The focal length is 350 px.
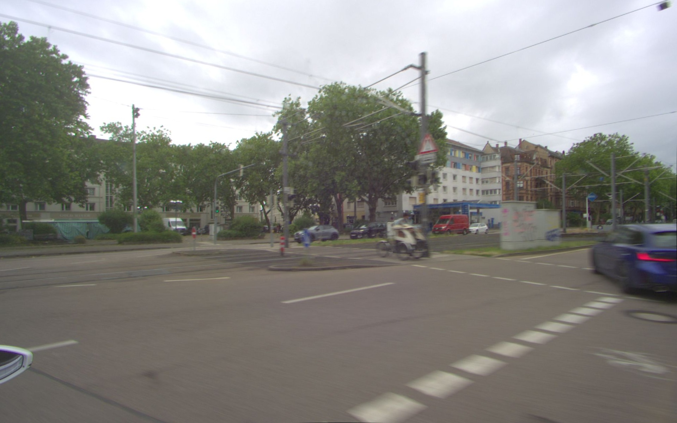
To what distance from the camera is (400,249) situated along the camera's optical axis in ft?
40.8

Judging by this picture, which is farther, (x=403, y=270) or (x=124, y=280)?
(x=403, y=270)

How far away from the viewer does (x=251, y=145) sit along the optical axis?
206 feet

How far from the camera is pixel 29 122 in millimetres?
23901

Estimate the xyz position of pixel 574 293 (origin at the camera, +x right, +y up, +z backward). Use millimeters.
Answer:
(4955, -1533, -7279)

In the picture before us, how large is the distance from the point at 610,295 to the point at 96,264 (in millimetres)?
15090

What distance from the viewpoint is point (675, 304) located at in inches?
252

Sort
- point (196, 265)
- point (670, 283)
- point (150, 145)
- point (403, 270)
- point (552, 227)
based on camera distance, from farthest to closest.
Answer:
1. point (150, 145)
2. point (552, 227)
3. point (196, 265)
4. point (403, 270)
5. point (670, 283)

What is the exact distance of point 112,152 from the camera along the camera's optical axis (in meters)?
53.4

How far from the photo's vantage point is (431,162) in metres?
12.7

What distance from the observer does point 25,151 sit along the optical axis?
92.0 feet

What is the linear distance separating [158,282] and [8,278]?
4.56 meters

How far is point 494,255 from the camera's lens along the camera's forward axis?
13615 mm

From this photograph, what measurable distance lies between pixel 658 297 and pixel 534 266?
4.23 metres

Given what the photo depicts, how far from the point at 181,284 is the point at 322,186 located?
3689 centimetres

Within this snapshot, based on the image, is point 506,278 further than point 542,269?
No

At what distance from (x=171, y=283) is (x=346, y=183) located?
3448 cm

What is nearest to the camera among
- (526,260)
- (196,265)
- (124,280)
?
(124,280)

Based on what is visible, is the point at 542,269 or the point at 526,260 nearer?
the point at 542,269

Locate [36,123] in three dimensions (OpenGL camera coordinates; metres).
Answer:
(-21.36, 6.42, -24.48)

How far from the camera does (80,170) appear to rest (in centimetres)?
5006

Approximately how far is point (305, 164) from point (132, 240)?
22.3 meters

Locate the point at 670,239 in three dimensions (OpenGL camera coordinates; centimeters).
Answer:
(601, -38, -628)
